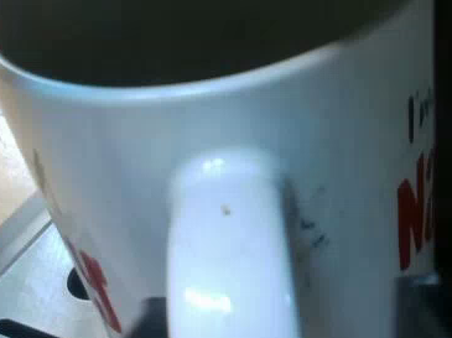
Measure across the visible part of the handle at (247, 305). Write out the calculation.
Actual span ≈ 1.6 cm
Endpoints: (168, 314), (295, 300)
Apparent span = √((295 - 168)² + (314 - 300)²) = 128 px
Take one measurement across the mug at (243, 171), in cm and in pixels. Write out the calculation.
Actual span ≈ 7.3 cm
Endpoints: (31, 171), (431, 171)
Apparent span = 431 - 31 = 400 px
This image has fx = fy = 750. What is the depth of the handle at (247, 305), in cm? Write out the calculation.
Distance from the camera = focal length · actual span / apparent span = 750 · 1.6 / 128 = 9.4 cm
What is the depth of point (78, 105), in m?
0.109
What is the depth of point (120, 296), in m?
0.140
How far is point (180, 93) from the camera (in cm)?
10.5
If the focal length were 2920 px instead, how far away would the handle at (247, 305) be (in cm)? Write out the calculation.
Distance from the camera = focal length · actual span / apparent span = 2920 · 1.6 / 128 = 36.5 cm
